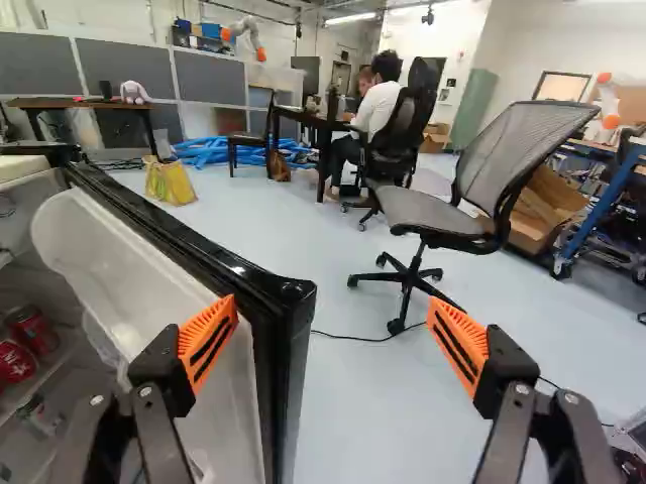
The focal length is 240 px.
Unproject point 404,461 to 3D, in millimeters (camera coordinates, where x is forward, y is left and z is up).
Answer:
(748, -225, -658)

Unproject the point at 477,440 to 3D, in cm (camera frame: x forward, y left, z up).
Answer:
(81.9, -50.2, -65.0)

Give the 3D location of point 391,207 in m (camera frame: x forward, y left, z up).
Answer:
(1.092, -0.265, 0.203)

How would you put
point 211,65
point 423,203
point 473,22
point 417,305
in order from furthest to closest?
point 473,22 > point 211,65 > point 417,305 > point 423,203

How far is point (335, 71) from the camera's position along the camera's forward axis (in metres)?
7.034

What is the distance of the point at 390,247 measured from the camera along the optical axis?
1.899 meters

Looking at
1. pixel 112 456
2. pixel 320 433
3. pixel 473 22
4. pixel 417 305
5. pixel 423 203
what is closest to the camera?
pixel 112 456

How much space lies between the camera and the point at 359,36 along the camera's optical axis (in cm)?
659.5

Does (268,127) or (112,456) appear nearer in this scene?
(112,456)

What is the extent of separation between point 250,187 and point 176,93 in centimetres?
154.9

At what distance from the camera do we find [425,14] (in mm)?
5291

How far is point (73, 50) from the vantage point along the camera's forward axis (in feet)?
6.870

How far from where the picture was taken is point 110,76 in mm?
2371

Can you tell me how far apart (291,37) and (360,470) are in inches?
346.10

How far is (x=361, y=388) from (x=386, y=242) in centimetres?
124.4

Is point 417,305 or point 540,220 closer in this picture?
point 417,305

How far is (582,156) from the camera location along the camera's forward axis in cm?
298.9

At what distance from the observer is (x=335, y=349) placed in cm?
106.3

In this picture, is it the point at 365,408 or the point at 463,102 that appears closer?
the point at 365,408

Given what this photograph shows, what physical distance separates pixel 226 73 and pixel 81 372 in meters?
3.707

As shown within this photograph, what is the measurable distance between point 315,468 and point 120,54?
12.316 ft

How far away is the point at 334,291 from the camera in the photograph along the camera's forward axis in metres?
1.382

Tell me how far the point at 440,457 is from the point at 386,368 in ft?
1.068
